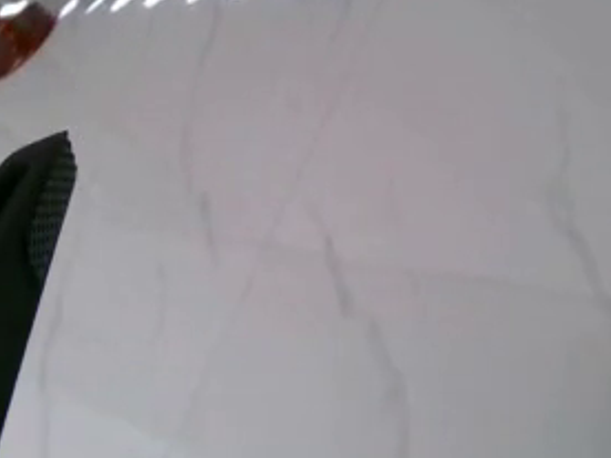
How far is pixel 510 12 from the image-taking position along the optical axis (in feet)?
4.75

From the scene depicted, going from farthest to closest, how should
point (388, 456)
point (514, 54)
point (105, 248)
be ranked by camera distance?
point (105, 248) → point (514, 54) → point (388, 456)

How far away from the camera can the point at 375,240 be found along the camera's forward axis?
1329 millimetres

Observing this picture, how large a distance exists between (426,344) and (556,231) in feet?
0.90

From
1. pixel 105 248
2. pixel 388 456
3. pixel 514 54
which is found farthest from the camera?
pixel 105 248

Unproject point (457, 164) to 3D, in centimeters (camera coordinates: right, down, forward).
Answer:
(28.0, -11.9, 132.2)

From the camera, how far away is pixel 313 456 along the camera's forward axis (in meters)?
1.17

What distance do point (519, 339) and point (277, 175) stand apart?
0.66 m

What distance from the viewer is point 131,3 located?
238.1 centimetres

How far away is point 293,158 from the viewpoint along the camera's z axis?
1.56m

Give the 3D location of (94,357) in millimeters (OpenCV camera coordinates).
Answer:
(-449, 272, 1547)

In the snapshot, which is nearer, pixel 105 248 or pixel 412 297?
pixel 412 297

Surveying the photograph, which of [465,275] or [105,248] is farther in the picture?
[105,248]

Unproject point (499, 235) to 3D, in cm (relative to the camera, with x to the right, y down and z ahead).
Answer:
(32.2, 1.0, 120.3)

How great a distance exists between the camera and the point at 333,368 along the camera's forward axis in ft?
4.05

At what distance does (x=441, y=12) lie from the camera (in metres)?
1.55

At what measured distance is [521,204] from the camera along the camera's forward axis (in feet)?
3.97

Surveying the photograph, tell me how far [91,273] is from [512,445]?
1.07m

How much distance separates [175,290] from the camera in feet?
5.01

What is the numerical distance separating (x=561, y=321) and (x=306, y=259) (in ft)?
1.62

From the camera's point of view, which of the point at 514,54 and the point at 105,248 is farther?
the point at 105,248

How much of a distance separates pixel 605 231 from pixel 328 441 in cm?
54.1

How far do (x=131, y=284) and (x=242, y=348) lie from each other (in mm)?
384
